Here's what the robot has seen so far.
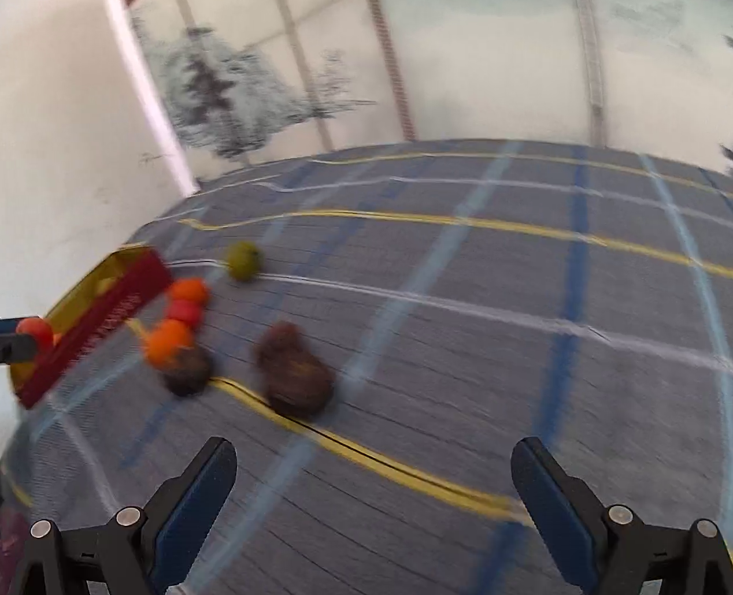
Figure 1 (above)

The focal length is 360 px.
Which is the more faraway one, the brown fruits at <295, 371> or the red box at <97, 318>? The red box, I'd say.
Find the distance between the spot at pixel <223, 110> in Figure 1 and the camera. That's 137.8 centimeters.
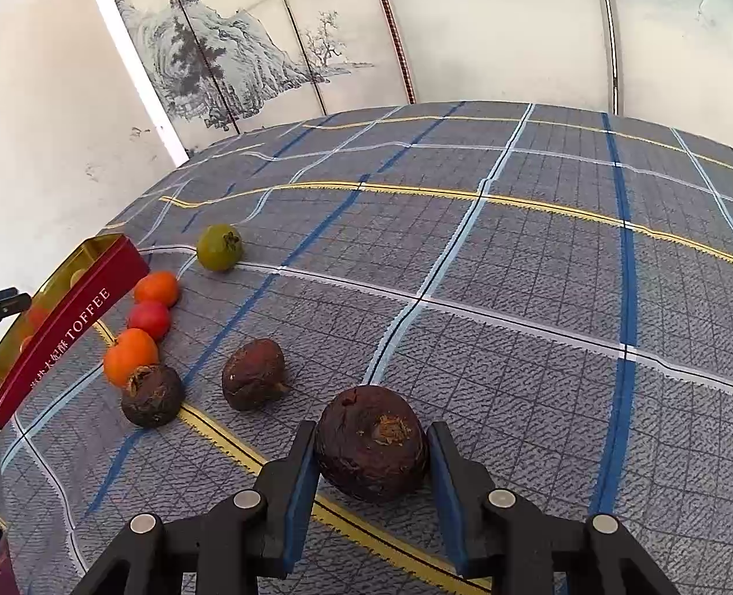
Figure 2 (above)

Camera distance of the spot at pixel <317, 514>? About 11.3 centimeters.
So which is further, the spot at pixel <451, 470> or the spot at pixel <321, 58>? The spot at pixel <321, 58> sits farther back.
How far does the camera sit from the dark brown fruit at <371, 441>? About 9.8 centimeters from the camera.
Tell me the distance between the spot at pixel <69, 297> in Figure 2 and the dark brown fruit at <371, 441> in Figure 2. Around 31.2 centimeters, point to point.
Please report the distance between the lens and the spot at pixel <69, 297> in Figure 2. 24.2 centimeters from the camera.
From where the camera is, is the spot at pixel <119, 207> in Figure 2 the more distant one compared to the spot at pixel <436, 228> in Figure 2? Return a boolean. true
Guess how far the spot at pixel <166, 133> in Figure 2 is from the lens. It's roughly 159.7 centimeters from the lens.
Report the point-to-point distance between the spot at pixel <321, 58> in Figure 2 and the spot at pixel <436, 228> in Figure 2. Approximately 107.6 centimeters.
